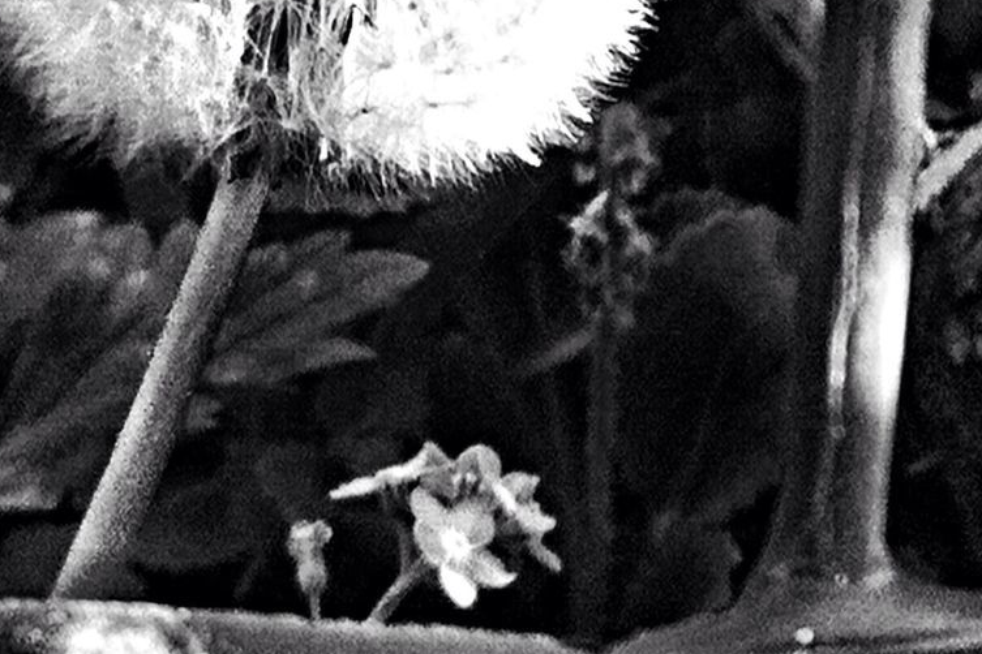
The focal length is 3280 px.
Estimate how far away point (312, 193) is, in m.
0.230
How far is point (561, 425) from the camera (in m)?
0.231
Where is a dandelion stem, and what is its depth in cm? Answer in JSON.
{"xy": [164, 387], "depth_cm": 23.0}
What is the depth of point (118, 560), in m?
0.230
